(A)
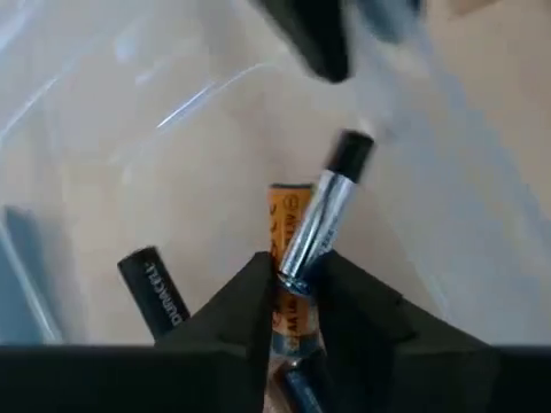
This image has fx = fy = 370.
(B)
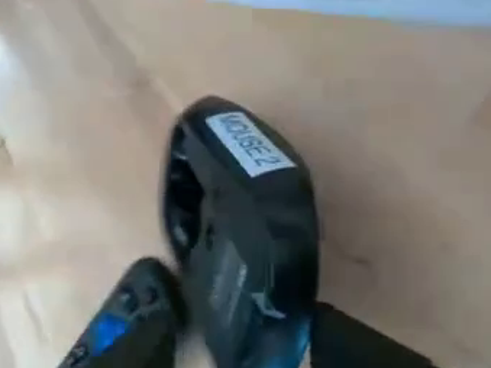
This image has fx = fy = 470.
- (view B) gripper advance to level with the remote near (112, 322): 9 cm.
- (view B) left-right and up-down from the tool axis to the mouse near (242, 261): 0 cm to the left, then 1 cm up.
